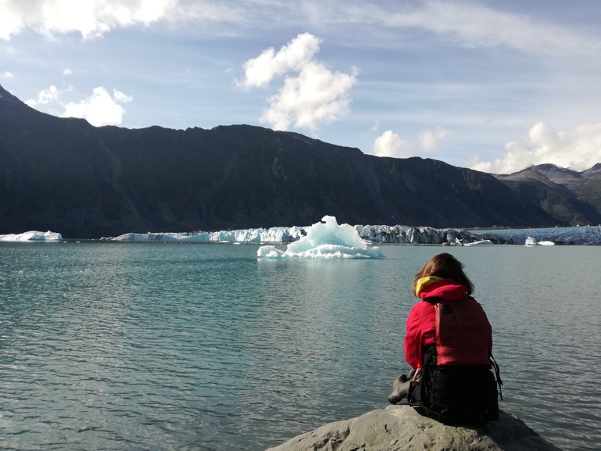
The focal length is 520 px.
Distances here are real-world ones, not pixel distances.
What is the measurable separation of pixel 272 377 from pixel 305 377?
0.85 metres

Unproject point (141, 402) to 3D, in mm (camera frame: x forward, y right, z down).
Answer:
(11594, -3579, 3964)

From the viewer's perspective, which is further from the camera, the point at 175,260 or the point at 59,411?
the point at 175,260

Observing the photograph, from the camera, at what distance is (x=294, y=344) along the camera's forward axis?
57.0 ft

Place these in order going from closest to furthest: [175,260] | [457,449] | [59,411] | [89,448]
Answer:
[457,449]
[89,448]
[59,411]
[175,260]

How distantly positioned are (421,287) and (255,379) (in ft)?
26.5

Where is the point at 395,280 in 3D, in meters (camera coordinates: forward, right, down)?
(40.19, 7.36, 4.26)

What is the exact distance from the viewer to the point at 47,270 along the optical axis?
4838 centimetres

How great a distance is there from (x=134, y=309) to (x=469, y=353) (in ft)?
71.9

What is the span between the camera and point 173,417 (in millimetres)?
10625

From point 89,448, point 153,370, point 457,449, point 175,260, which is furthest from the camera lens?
point 175,260

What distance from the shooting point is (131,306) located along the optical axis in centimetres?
2627

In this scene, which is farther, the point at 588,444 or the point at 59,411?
the point at 59,411

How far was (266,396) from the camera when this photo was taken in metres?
11.9

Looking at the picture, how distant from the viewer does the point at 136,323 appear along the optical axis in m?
21.3

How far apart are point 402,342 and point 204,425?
9342 millimetres

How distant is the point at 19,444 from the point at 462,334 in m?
8.20

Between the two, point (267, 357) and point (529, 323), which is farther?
point (529, 323)

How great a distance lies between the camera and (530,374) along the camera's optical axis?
1377 centimetres

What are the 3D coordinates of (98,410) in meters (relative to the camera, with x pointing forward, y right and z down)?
(11.08, -4.32, 3.97)

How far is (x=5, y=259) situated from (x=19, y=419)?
2381 inches

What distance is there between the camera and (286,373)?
45.5 ft

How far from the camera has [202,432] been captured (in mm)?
9867
